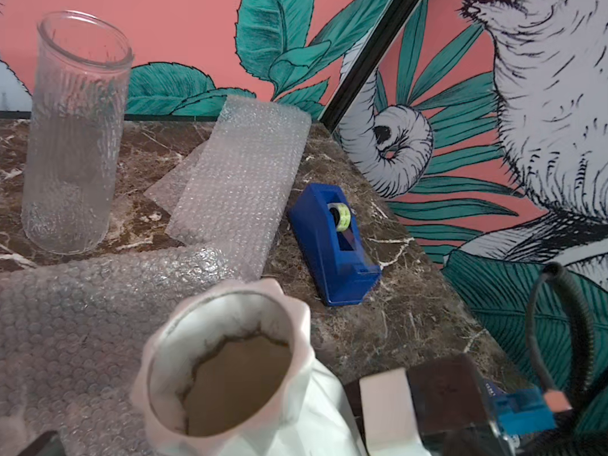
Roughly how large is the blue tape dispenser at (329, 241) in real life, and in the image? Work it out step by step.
Physical size ≈ 16.0 cm
Opposite edges: (304, 189), (360, 302)
Size in pixels = √((360 - 304)² + (302 - 189)²) = 126 px
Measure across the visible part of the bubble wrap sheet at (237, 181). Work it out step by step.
Physical size ≈ 14.0 cm
Opposite edges: (195, 166), (286, 200)
Size in pixels = √((286 - 195)² + (200 - 166)²) = 97 px
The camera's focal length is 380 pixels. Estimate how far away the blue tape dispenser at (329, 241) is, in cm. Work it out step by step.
Distance from the camera = focal length · physical size / size in pixels = 380 · 16.0 / 126 = 48.3 cm
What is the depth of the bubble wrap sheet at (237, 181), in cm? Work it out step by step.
Distance from the camera = focal length · physical size / size in pixels = 380 · 14.0 / 97 = 54.8 cm
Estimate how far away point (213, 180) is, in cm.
53.5
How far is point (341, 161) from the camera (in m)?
0.76
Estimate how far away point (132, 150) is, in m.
0.52
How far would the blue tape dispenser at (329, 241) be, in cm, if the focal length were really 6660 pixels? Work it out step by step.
Distance from the camera = focal length · physical size / size in pixels = 6660 · 16.0 / 126 = 845.7 cm
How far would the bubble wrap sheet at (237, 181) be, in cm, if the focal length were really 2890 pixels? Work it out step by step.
Distance from the camera = focal length · physical size / size in pixels = 2890 · 14.0 / 97 = 417.1 cm
